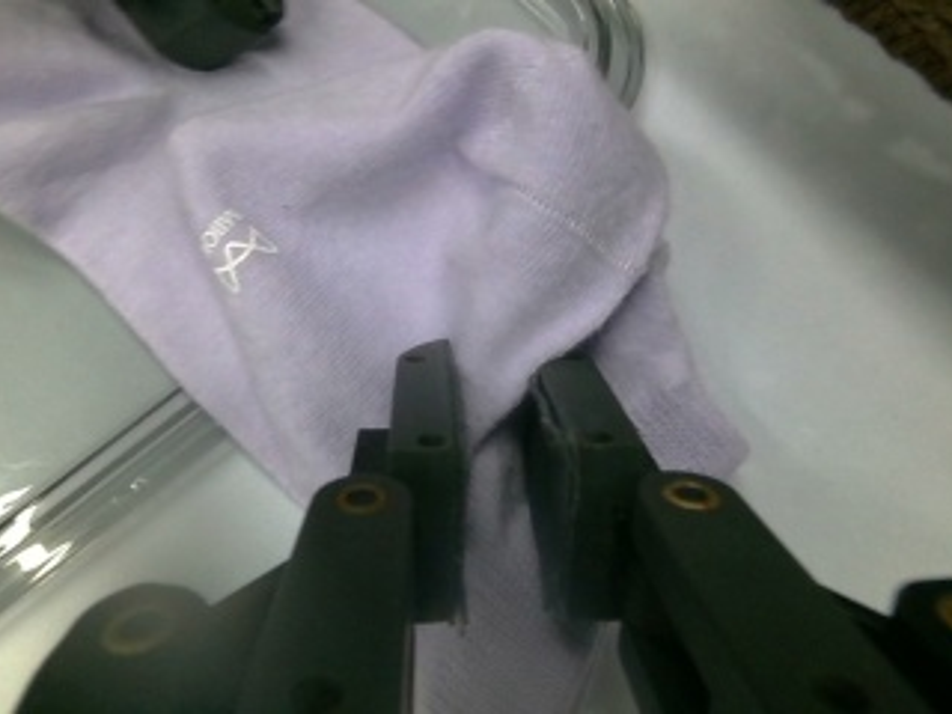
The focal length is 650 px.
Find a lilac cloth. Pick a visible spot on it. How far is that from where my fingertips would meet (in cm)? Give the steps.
Where the fingertips would meet: at (484, 393), depth ~ 11.2 cm
Lilac cloth: at (349, 200), depth ~ 10.0 cm
Ahead = object depth - fingertip depth = 10.0 - 11.2 = -1.2 cm
Right of the fingertips ~ -2.2 cm
Down from the fingertips ~ -3.0 cm
Straight-line distance = sqrt(ahead**2 + right**2 + down**2) = sqrt((-1.2)**2 + (-2.2)**2 + (-3.0)**2) = 3.9 cm
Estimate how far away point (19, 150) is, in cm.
10.8
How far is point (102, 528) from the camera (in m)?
0.12
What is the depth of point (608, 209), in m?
0.09
